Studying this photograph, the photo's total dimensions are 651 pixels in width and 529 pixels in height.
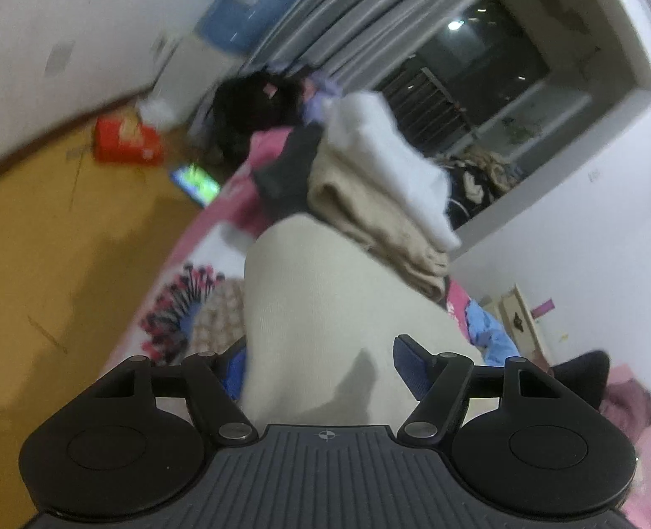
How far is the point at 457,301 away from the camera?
2.546 ft

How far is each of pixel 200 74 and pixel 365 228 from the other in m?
1.153

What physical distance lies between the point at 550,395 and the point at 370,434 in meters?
0.054

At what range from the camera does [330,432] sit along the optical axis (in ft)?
0.201

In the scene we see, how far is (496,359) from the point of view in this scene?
0.597 metres

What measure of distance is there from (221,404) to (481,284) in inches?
82.47

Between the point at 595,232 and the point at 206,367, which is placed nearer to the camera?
the point at 206,367

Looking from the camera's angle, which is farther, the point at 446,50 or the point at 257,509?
the point at 446,50

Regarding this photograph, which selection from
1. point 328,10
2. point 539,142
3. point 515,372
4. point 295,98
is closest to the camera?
point 515,372

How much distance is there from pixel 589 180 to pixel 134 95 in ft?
7.968

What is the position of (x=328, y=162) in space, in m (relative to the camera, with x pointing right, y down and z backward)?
(0.003, -0.100, -0.296)

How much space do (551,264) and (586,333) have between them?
0.520 metres

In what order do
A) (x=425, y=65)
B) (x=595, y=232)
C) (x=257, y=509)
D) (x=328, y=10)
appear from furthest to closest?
(x=425, y=65) → (x=595, y=232) → (x=328, y=10) → (x=257, y=509)

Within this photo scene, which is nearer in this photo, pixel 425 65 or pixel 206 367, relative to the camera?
pixel 206 367

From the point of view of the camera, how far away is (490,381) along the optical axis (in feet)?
0.278

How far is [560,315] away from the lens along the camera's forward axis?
5.064 feet

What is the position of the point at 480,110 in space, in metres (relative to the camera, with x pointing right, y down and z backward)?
(1.626, -1.627, -2.740)

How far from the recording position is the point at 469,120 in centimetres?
278.3

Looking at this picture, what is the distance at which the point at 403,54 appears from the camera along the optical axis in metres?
1.129

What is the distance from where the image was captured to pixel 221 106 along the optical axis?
0.837 metres

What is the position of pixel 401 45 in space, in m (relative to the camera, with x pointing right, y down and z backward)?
(0.332, -0.966, -1.106)

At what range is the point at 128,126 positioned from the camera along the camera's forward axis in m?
0.857

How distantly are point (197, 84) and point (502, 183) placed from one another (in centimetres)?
189.6
